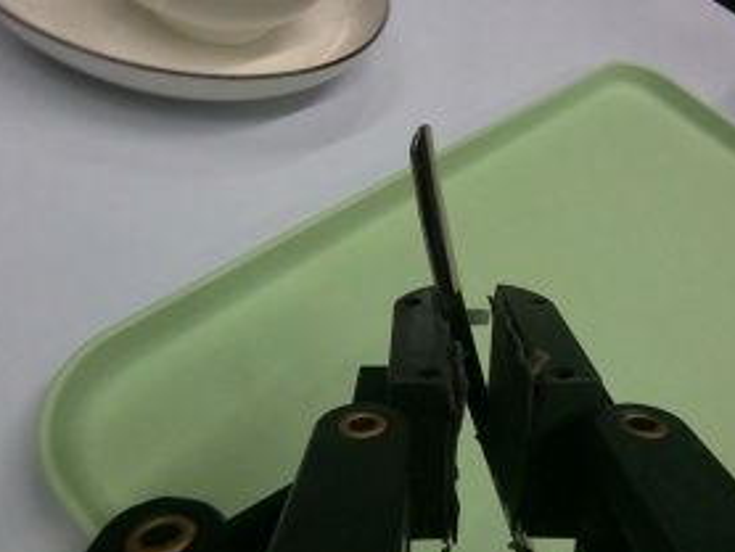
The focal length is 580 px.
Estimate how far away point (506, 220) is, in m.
0.256
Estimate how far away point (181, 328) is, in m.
0.180
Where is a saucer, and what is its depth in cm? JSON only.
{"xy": [101, 35], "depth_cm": 24.4}
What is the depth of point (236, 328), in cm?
18.8
